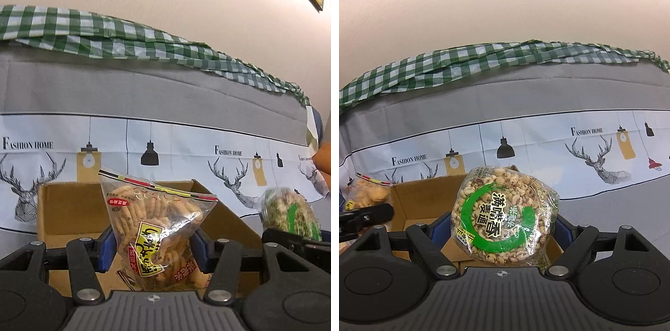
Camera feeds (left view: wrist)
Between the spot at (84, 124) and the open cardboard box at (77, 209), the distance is 258 millimetres.
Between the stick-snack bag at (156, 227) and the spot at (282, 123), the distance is 1011 millimetres.
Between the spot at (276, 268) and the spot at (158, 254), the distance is 73 millimetres.
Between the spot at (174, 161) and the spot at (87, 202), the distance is 360 millimetres.
